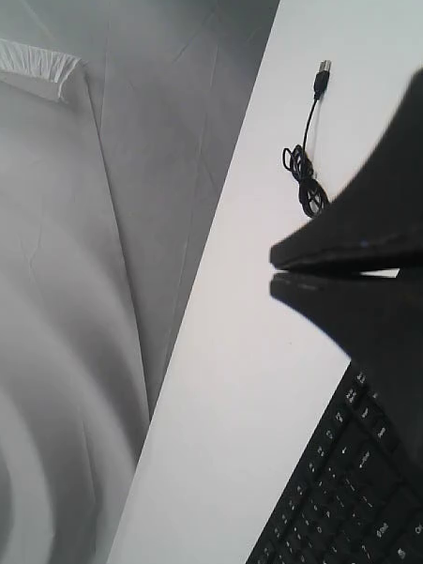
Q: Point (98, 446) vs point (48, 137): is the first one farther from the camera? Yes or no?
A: yes
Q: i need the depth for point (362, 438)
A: 14.0 inches
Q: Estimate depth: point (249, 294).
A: 21.9 inches
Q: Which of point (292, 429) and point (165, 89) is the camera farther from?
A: point (165, 89)
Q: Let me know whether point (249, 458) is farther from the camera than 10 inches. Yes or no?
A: yes
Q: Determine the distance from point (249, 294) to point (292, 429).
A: 6.5 inches
